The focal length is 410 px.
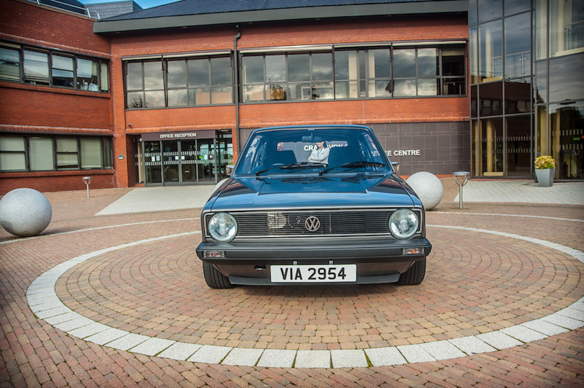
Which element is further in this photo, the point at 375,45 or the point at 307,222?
the point at 375,45

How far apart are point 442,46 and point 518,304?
66.1 feet

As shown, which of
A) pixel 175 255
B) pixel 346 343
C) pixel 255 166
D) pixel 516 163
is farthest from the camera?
pixel 516 163

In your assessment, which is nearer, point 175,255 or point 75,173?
point 175,255

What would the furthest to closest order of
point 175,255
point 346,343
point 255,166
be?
1. point 175,255
2. point 255,166
3. point 346,343

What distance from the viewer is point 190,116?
21766mm

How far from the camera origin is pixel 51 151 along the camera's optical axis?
2056 cm

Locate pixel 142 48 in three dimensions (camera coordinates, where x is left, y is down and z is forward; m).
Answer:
(7.99, -7.82, 22.11)

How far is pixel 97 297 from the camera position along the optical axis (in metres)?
4.25

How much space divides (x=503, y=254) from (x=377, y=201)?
314 centimetres

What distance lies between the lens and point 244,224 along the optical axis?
3477 millimetres

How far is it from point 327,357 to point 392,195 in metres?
1.48

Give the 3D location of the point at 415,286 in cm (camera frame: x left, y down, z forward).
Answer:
(-129, 97, 430)

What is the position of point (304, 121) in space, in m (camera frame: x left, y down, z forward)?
(-0.62, -3.72, 21.17)

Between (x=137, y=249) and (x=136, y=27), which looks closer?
(x=137, y=249)

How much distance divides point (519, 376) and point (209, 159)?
20.7m

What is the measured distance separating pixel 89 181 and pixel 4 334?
1592cm

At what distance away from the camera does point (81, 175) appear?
21188mm

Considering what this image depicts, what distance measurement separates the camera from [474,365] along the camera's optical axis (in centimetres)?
262

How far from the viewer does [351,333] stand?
3.17 meters

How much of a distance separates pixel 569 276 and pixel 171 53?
21406mm

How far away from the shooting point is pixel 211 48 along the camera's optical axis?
71.3ft

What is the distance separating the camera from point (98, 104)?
71.9 ft
